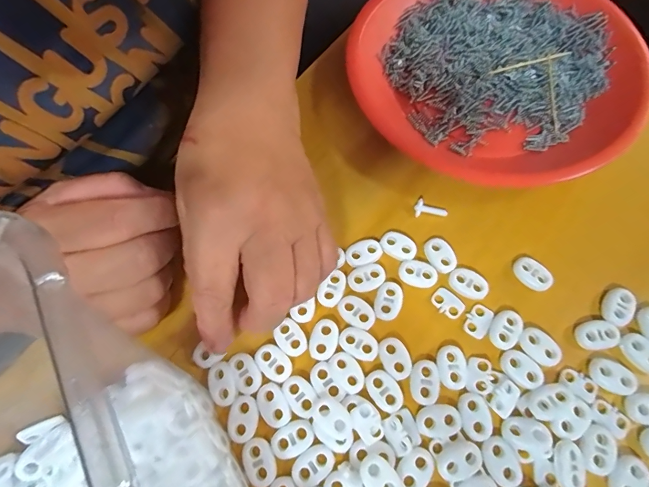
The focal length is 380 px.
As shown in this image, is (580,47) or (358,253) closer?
(358,253)

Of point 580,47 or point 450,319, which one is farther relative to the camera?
point 580,47

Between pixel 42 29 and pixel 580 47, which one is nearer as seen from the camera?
pixel 42 29

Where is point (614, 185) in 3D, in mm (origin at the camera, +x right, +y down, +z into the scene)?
(189, -38, 247)

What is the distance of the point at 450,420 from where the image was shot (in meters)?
0.193

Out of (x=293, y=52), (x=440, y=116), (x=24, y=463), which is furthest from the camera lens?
(x=440, y=116)

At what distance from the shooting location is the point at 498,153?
0.827ft

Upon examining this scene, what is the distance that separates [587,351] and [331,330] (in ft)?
0.455

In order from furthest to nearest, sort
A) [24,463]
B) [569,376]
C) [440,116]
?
[440,116]
[569,376]
[24,463]

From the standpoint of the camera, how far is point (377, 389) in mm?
199

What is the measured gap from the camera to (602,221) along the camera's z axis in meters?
0.239

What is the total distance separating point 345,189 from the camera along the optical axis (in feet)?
0.848

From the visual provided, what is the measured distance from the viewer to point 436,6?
29.2cm

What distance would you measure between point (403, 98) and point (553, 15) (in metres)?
0.129

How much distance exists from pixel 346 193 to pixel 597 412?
0.184 meters

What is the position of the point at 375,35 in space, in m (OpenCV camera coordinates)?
(0.038, -0.154, 0.281)

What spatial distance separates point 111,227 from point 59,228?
0.068 ft

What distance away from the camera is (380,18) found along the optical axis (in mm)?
286

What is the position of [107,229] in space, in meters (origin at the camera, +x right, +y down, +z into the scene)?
(-0.102, -0.007, 0.178)

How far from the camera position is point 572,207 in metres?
0.242

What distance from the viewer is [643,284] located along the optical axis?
0.222 meters

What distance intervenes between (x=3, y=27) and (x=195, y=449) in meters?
0.203

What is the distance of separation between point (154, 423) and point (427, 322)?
0.479 ft
